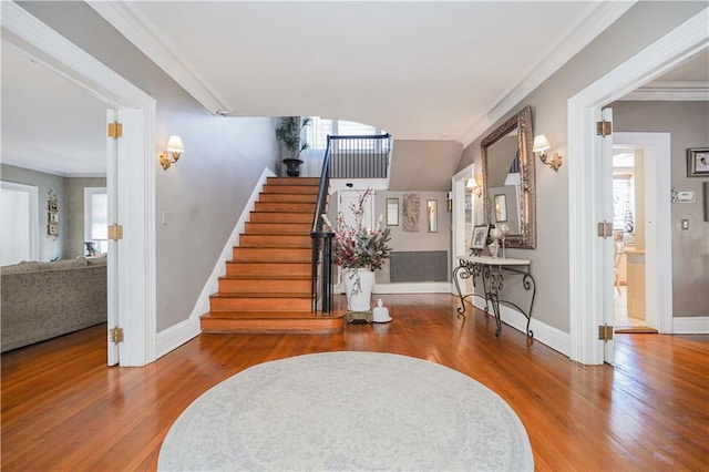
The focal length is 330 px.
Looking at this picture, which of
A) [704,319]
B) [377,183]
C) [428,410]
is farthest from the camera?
[377,183]

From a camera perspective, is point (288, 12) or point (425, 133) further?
point (425, 133)

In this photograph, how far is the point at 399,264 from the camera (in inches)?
247

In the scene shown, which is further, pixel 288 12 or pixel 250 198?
pixel 250 198

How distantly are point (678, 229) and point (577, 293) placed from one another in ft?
6.40

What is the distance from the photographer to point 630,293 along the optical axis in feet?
13.7

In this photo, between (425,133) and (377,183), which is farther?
(377,183)

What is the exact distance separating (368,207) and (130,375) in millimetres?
4680

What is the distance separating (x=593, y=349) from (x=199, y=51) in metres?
3.91

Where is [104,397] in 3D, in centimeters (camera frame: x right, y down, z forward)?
(-155, 100, 206)

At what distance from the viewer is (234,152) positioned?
4758 mm

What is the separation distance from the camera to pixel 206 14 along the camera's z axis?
7.43 feet

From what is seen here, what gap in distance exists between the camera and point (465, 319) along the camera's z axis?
13.4 ft

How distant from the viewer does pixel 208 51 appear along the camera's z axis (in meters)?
2.73

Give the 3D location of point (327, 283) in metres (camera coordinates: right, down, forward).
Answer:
(-0.31, 0.53, 3.77)

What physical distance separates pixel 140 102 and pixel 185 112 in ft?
2.51

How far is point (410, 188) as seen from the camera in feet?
20.5

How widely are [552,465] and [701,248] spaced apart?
361cm

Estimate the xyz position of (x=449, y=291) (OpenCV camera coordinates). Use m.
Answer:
(1.76, 1.04, 6.20)

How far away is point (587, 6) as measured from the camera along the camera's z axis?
7.11ft

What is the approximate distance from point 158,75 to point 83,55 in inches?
33.0

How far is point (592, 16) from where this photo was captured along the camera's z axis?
2246 millimetres

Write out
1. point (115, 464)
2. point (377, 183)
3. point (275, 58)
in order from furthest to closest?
point (377, 183)
point (275, 58)
point (115, 464)
